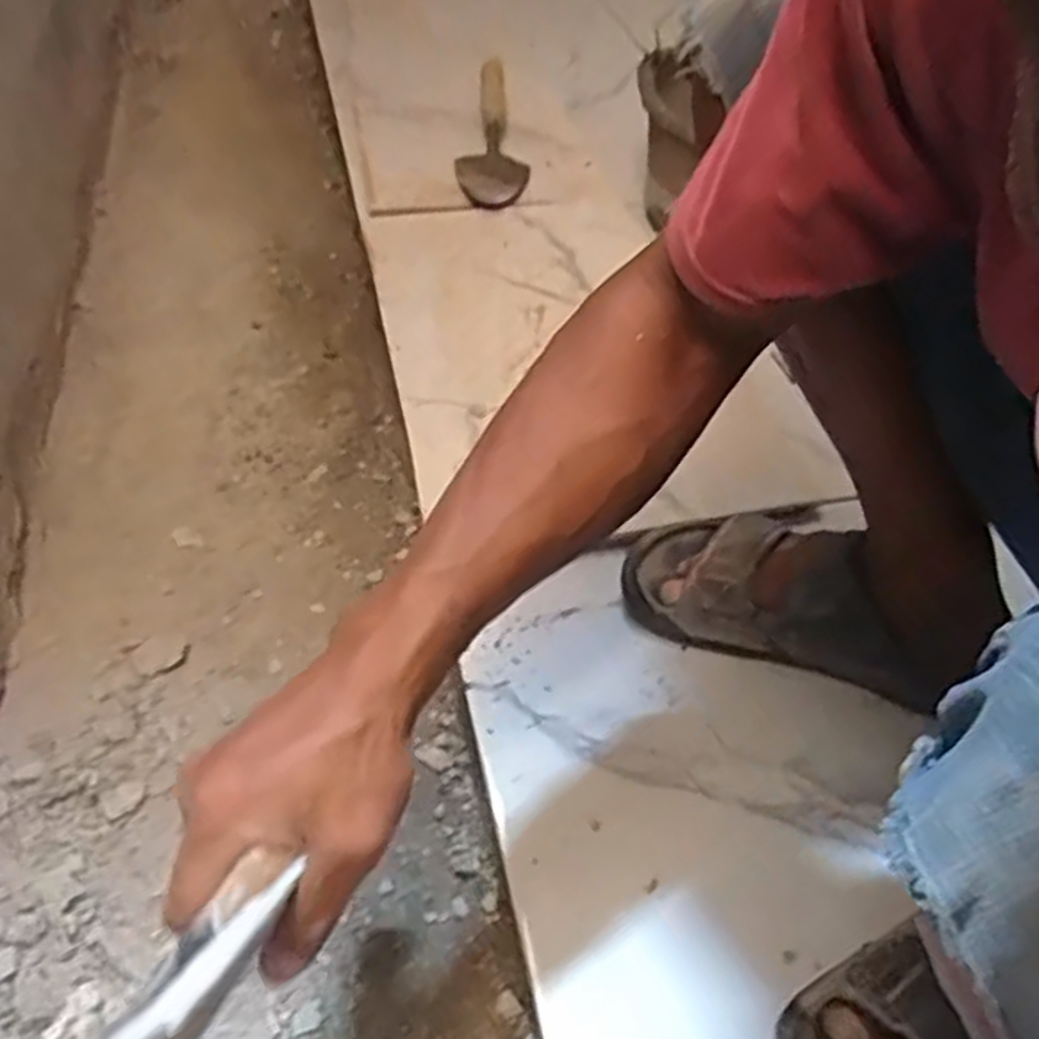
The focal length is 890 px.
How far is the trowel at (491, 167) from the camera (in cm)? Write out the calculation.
Edge pixels: (483, 63), (519, 198)
True size ~ 17.2 cm
Size in pixels = sqrt((519 - 483)**2 + (198 - 63)**2) = 140 px
Distance = focal length * true size / size in pixels = 890 * 17.2 / 140 = 109.3 cm
